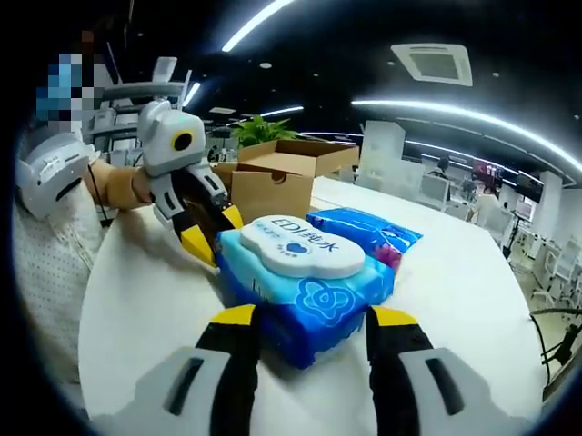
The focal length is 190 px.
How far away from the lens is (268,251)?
0.391ft

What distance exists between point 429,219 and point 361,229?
0.573 m

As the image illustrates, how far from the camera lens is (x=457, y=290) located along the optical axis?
0.187 meters

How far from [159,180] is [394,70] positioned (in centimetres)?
337.1

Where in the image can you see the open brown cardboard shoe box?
(273, 177)

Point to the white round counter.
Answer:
(473,272)

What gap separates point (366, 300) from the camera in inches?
4.13

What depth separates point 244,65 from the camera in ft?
8.447

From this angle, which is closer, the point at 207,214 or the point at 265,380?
the point at 265,380

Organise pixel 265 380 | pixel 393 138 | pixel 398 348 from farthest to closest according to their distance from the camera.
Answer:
pixel 393 138, pixel 265 380, pixel 398 348

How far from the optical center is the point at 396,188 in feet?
3.737

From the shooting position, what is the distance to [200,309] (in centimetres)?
12.3

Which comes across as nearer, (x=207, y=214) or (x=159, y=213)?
(x=159, y=213)

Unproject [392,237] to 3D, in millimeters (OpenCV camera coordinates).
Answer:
(86, 16, 178)

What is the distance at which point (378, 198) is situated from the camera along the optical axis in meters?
0.845

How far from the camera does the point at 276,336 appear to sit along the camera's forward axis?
0.303ft

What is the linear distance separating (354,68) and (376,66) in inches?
16.25

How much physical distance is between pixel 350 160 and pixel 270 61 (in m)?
3.488

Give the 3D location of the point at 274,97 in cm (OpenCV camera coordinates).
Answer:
(-85.5, -324.6, 418.0)
